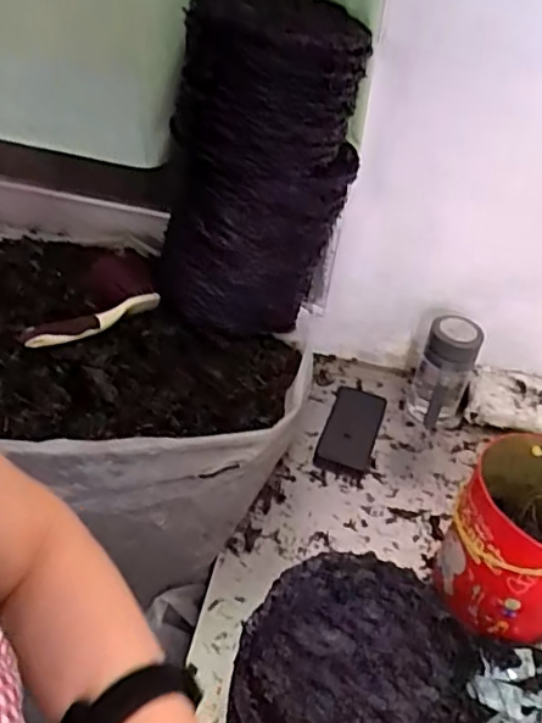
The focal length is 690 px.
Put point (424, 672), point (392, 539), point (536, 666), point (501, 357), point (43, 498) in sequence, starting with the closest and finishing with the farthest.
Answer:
point (43, 498) < point (424, 672) < point (536, 666) < point (392, 539) < point (501, 357)

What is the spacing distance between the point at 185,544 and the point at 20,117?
61.5cm

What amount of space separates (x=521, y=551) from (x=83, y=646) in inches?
18.48

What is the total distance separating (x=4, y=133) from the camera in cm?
97.3

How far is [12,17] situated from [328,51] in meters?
0.440

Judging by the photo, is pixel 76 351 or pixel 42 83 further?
pixel 42 83

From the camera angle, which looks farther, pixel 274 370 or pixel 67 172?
pixel 67 172

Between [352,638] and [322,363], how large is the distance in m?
0.531

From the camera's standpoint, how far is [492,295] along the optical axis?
1.045 m

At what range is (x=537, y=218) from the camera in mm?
958

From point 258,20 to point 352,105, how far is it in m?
0.153

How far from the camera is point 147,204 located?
107.8 centimetres

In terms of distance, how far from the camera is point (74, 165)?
109.4cm

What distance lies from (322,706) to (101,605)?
31.0 cm

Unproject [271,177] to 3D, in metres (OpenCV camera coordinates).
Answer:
(0.000, -0.215, 0.809)

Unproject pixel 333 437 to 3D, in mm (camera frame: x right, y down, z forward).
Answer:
(89, 109, 980)

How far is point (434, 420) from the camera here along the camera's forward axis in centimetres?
102.4

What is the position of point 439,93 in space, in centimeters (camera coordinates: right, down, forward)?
(26.1, -41.5, 106.9)

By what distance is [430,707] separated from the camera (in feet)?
2.011

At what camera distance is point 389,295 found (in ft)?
3.634

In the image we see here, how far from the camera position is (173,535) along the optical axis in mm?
778

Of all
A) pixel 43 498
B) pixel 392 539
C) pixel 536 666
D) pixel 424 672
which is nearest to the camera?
pixel 43 498
